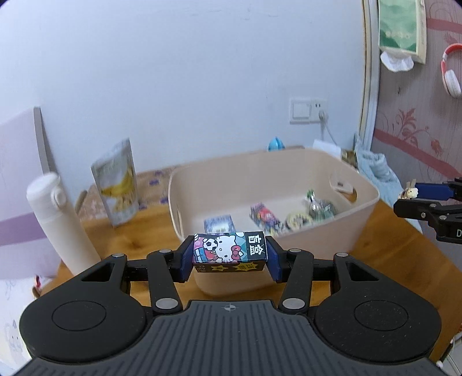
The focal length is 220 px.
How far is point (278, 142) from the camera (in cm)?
61.3
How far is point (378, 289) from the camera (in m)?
0.058
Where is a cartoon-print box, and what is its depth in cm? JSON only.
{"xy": [227, 251], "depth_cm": 13.3}
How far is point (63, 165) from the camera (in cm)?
51.6
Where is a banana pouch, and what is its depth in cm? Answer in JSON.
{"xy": [114, 175], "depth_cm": 37.9}
